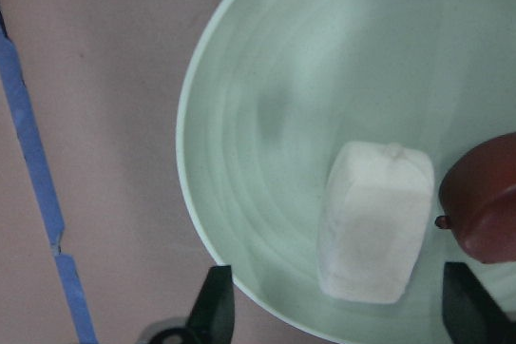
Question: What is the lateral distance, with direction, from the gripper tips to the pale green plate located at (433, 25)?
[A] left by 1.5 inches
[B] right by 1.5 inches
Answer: B

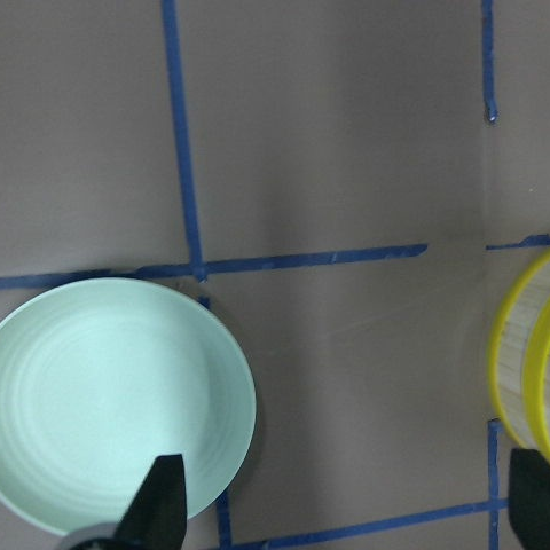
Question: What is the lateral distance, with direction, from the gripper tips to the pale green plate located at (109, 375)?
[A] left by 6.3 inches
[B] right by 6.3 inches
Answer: A

